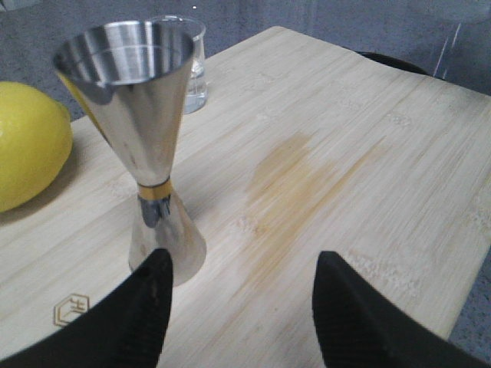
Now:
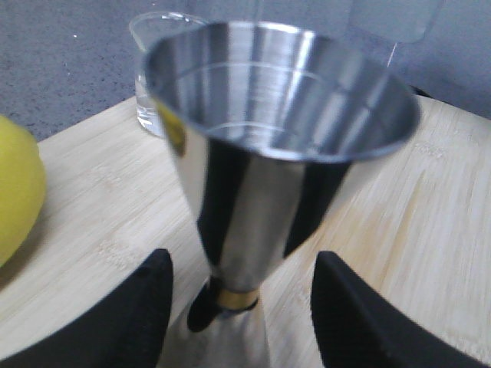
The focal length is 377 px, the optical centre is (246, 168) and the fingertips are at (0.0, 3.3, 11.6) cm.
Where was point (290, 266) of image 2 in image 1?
[239, 201]
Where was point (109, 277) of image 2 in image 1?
[111, 202]
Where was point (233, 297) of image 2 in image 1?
[146, 191]
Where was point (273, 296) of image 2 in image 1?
[220, 219]
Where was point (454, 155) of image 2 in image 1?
[422, 123]
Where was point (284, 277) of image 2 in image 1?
[232, 208]
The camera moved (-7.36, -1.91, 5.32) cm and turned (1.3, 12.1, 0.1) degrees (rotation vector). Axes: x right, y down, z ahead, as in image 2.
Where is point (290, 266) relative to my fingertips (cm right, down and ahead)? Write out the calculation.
In image 1: (239, 201)
Lens distortion: small
Without the rotation = (239, 201) rotated by (-1.3, -12.1, -0.1) degrees = (158, 211)
Shift in x = 158 - 290 = -132 px
Pixels from centre = 158 - 246 = -88 px
Depth = (focal length * move right - pixels from centre * move ahead) / shift = (377 * (-7.36) - (-88) * 5.32) / (-132) = (-2774.72 - (-468.16)) / (-132) = -2306.56 / (-132) = 17.5 cm
Right of the camera = (x - centre x) * depth / focal length = (290 - 246) * 17.5 / 377 = 2.0 cm
Down from the camera = (y - centre y) * depth / focal length = (266 - 168) * 17.5 / 377 = 4.5 cm
Offset = (right, down, depth) - fingertips = (2.0, 4.5, 17.5) - (0.0, 3.3, 11.6) = (2.0, 1.2, 5.9) cm
Between the fingers? no
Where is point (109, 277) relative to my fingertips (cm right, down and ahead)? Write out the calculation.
In image 1: (111, 202)
Lens distortion: small
Without the rotation = (111, 202) rotated by (-1.3, -12.1, -0.1) degrees = (12, 215)
Shift in x = 12 - 109 = -97 px
Pixels from centre = 12 - 246 = -234 px
Depth = (focal length * move right - pixels from centre * move ahead) / shift = (377 * (-7.36) - (-234) * 5.32) / (-97) = (-2774.72 - (-1244.88)) / (-97) = -1529.84 / (-97) = 15.8 cm
Right of the camera = (x - centre x) * depth / focal length = (109 - 246) * 15.8 / 377 = -5.7 cm
Down from the camera = (y - centre y) * depth / focal length = (277 - 168) * 15.8 / 377 = 4.6 cm
Offset = (right, down, depth) - fingertips = (-5.7, 4.6, 15.8) - (0.0, 3.3, 11.6) = (-5.7, 1.3, 4.2) cm
Between the fingers? no
